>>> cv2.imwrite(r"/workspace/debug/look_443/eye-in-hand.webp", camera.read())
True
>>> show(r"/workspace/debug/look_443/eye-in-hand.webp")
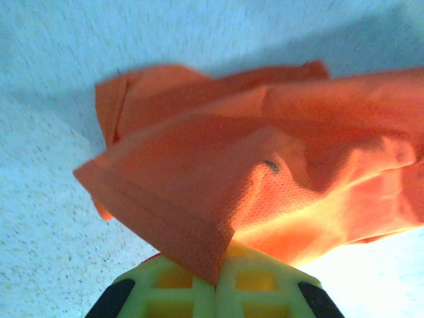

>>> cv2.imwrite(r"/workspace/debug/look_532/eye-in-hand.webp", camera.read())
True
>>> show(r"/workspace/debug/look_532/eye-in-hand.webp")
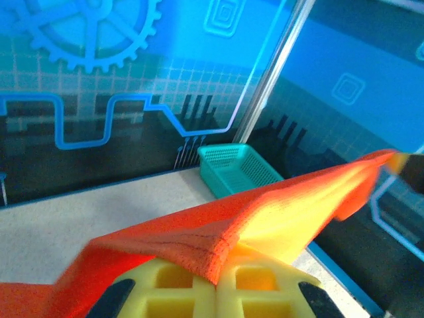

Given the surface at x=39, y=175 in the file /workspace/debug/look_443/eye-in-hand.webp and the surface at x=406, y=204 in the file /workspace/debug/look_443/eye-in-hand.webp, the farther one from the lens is the surface at x=39, y=175 in the file /workspace/debug/look_443/eye-in-hand.webp.
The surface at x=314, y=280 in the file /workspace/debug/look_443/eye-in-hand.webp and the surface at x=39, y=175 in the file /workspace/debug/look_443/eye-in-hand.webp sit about 308 millimetres from each other.
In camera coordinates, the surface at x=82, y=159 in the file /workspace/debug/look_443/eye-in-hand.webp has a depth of 287 millimetres.
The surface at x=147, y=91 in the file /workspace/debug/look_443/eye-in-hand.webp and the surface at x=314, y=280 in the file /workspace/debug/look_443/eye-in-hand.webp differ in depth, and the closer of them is the surface at x=314, y=280 in the file /workspace/debug/look_443/eye-in-hand.webp.
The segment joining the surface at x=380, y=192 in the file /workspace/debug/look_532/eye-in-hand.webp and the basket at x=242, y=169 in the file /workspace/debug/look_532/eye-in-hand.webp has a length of 493 millimetres.
